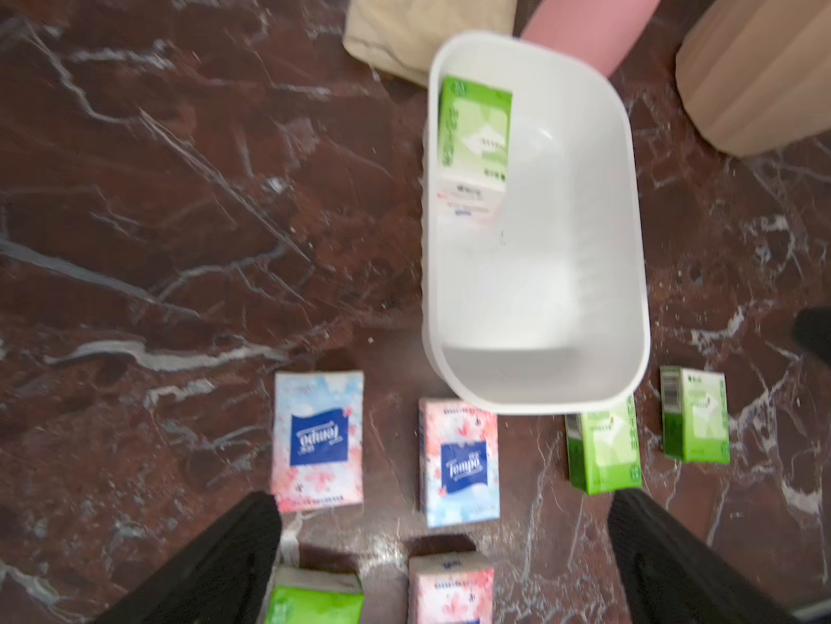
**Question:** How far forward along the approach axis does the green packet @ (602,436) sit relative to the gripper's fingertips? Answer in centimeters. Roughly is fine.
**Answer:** 14 centimeters

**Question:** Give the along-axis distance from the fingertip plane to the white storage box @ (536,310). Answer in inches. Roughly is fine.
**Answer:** 8 inches

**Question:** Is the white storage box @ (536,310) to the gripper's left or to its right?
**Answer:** right

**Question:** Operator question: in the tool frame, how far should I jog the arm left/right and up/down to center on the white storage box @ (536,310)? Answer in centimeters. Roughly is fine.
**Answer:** 8 centimeters to the right, 5 centimeters down

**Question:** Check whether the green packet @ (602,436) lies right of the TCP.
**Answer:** yes

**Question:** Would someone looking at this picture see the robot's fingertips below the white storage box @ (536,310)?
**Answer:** yes

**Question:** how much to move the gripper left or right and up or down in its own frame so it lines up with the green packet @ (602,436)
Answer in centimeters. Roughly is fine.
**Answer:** 12 centimeters to the right, 11 centimeters down

